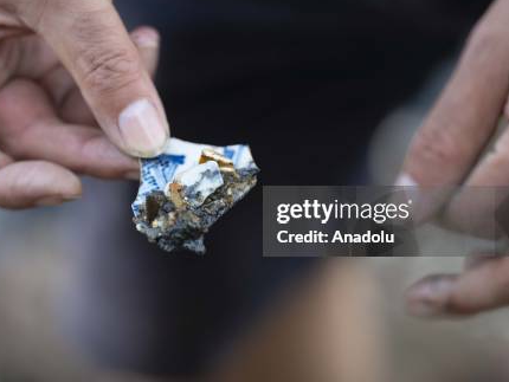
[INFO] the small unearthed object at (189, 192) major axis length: 2.0 in
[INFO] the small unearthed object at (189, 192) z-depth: 16.0 in
